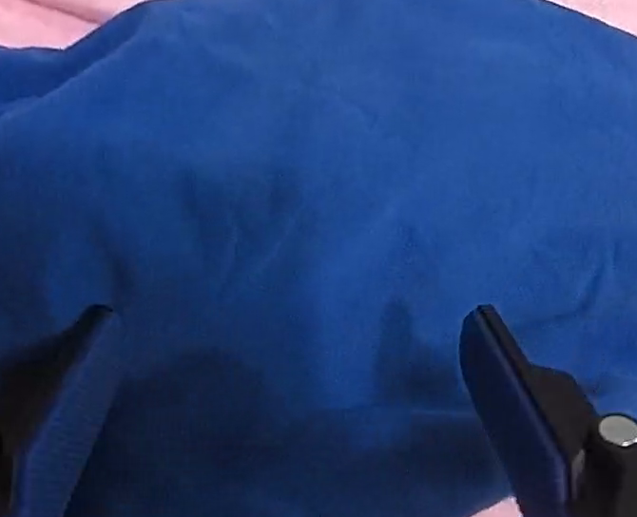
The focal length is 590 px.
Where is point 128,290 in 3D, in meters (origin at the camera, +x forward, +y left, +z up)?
(0.120, 0.040, -0.007)

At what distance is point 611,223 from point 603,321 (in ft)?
0.115

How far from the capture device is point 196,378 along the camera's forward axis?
0.121m

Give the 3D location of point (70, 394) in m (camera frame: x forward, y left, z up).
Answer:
(0.085, 0.038, -0.023)

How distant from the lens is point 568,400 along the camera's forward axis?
88 mm

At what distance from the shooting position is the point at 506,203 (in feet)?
0.537

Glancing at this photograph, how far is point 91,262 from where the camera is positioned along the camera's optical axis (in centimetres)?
11.7

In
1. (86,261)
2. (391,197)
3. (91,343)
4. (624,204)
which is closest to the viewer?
(91,343)

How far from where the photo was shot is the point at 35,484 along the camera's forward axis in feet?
0.231

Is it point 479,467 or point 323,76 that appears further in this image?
point 323,76

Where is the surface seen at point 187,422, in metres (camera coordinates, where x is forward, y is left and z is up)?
(0.118, 0.027, -0.035)

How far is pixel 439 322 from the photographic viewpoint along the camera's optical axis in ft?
0.473

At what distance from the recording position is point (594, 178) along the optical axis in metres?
0.180

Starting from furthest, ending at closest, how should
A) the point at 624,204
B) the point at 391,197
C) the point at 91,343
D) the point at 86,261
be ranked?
1. the point at 624,204
2. the point at 391,197
3. the point at 86,261
4. the point at 91,343

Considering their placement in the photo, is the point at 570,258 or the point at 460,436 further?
the point at 570,258

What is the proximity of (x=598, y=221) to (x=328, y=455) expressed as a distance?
115 millimetres

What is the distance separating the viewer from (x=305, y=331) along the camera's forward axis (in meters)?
0.130

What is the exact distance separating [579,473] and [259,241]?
0.276ft

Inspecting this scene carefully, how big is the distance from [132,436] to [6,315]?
3.6cm

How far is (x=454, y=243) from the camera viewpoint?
6.02 inches

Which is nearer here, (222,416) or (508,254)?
(222,416)

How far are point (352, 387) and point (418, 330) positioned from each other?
0.075 feet

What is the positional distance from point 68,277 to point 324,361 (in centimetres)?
5.8
